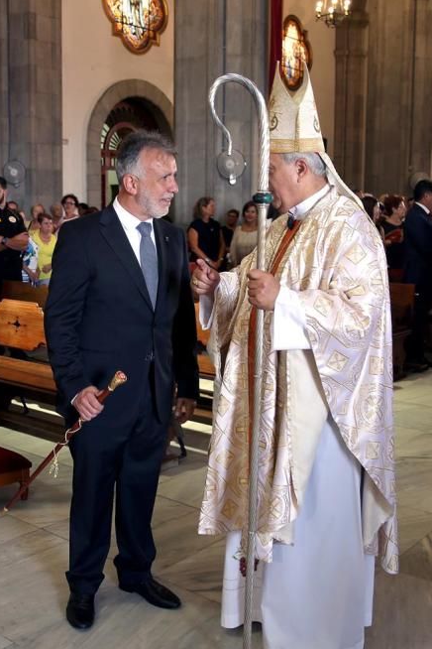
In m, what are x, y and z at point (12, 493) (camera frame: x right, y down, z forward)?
(-1.07, 0.89, 4.47)

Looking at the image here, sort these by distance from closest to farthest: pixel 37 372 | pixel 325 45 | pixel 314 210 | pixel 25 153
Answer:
1. pixel 314 210
2. pixel 37 372
3. pixel 25 153
4. pixel 325 45

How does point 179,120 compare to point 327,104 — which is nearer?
point 179,120

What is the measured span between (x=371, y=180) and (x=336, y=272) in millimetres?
13509

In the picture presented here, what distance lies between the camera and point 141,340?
2960mm

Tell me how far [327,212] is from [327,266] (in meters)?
0.18

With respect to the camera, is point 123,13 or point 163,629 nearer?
point 163,629

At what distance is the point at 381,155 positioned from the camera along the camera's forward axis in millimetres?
15517

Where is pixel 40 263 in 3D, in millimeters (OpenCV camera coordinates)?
(-1812, -628, 8809)

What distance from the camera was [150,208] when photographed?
2.91 m

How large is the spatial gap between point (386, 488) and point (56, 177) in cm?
1134

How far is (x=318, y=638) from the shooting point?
9.07ft

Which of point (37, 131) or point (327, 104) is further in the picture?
point (327, 104)

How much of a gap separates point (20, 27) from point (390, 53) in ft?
21.1

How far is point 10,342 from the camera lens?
5387 millimetres

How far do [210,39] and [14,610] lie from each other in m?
7.99

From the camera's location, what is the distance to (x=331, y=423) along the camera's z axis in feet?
8.99

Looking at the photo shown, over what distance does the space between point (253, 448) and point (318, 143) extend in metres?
0.99

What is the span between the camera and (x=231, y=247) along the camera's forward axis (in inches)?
372

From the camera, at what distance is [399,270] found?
28.4ft

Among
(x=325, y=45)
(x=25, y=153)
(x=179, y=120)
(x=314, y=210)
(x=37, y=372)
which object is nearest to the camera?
(x=314, y=210)

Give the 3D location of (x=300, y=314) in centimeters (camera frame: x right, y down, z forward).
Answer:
(25, -3, 251)

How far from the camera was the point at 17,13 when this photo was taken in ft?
41.9
